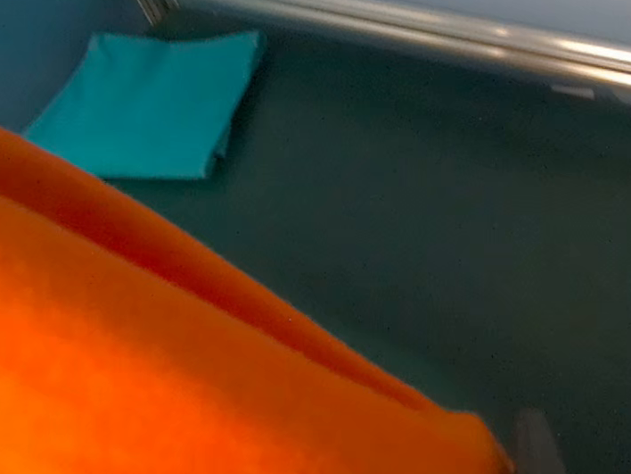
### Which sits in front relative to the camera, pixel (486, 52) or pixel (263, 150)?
pixel (486, 52)

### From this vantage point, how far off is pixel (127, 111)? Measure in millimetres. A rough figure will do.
763 mm

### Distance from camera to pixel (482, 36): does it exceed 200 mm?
yep

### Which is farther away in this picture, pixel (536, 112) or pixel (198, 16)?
pixel (198, 16)

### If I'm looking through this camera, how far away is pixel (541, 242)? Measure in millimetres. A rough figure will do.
524 mm

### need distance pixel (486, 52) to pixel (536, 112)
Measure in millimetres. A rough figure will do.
92 mm

